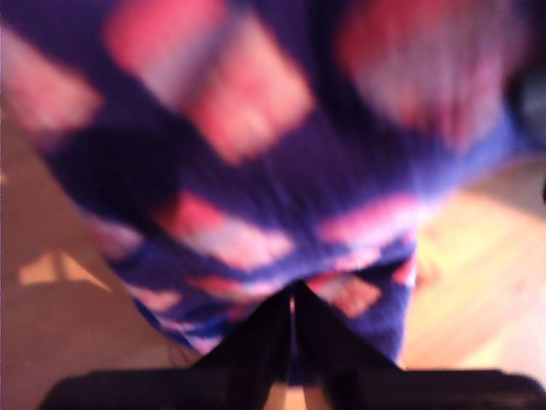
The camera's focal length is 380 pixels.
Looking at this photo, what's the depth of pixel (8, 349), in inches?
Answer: It's roughly 6.0 inches from the lens.
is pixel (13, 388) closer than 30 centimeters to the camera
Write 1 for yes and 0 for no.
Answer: 1
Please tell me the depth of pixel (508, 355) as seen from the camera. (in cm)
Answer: Close to 21.5 centimeters.
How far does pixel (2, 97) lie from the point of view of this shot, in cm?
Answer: About 14.1 centimeters.
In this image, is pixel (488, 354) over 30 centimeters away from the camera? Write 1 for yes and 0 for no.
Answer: 0
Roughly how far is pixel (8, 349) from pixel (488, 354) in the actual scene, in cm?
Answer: It comes to 22.9 centimeters.
